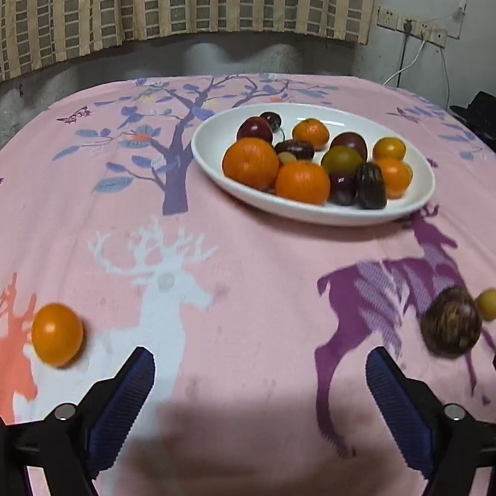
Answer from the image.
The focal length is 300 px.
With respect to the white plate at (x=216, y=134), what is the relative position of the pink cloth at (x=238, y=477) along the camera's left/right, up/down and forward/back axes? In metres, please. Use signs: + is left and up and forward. [-0.038, -0.257, -0.184]
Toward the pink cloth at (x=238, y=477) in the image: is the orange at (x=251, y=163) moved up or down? down
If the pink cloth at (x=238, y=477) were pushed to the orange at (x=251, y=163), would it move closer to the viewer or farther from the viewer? farther
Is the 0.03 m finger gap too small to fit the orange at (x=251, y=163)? Yep.
